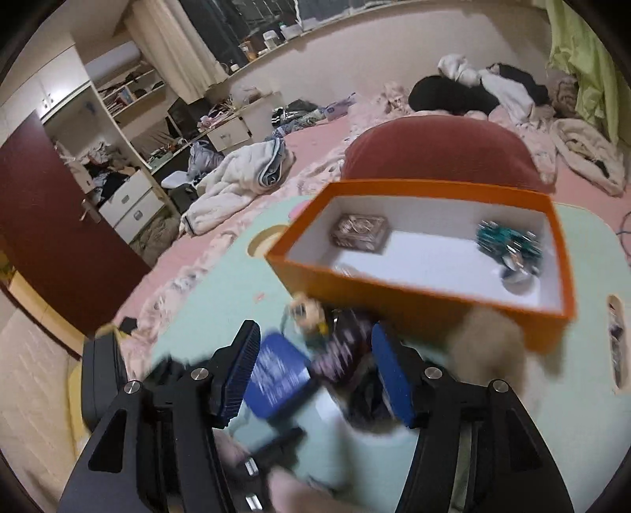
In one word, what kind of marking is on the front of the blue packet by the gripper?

Text

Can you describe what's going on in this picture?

A black two-fingered gripper is held over a pale green table with a cluster of small items and an open orange box with a white interior. Behind the table is a bed with pink bedding and piles of clothes. Open cupboards with drawers and a brown door are on the left side of the room.

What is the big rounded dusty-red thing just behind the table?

It looks like a red cushion or padded chair back.

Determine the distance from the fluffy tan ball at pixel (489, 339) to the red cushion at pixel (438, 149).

Approx. 28.9 cm

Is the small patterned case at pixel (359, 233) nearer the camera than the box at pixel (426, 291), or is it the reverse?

The box

